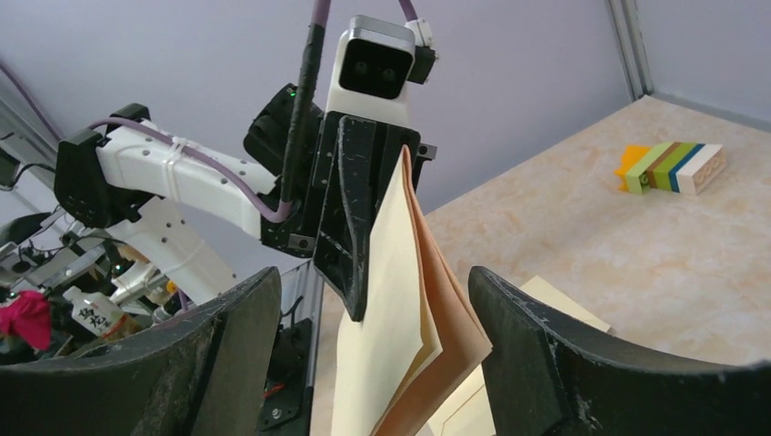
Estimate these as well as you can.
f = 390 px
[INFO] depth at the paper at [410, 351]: 11.6 cm
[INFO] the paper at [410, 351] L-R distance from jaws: 1.1 cm right
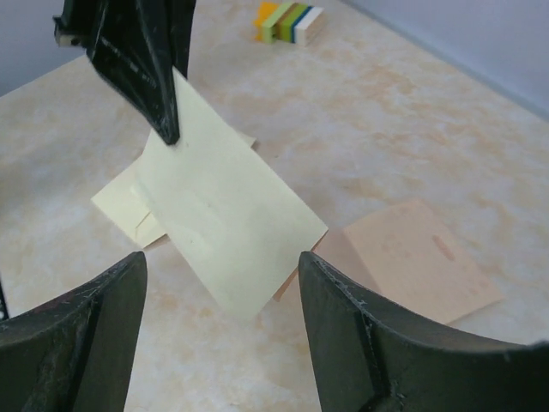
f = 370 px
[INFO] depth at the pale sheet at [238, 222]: 21.8 cm
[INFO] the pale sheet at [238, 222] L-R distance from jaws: 0.8 cm right
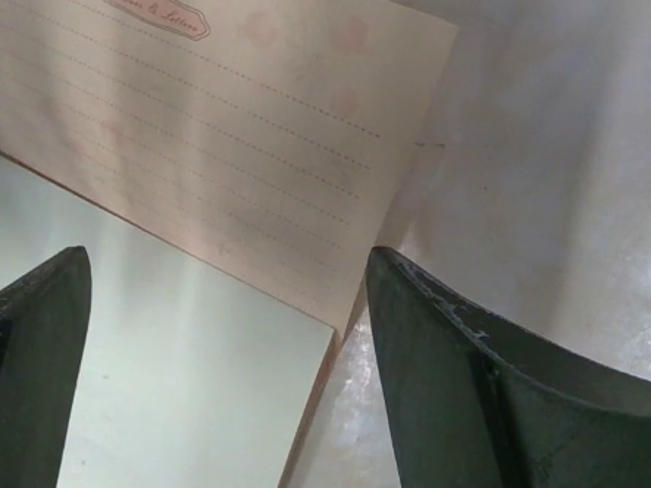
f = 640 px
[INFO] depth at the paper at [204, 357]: 20.3 cm
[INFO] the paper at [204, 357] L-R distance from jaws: 0.9 cm left
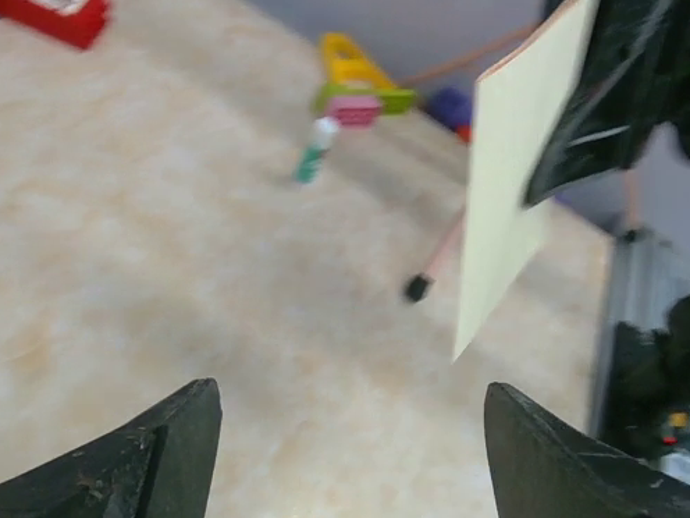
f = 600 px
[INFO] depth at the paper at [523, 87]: 22.6 cm
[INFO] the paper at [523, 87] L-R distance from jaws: 6.6 cm right
